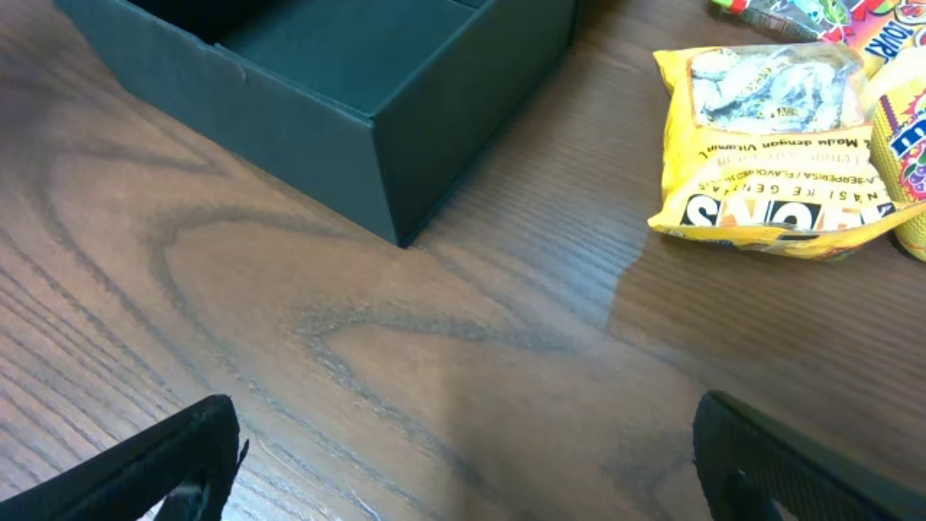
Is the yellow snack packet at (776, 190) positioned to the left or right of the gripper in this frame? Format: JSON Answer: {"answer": "right"}
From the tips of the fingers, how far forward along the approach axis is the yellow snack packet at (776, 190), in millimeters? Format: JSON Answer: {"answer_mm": 109}
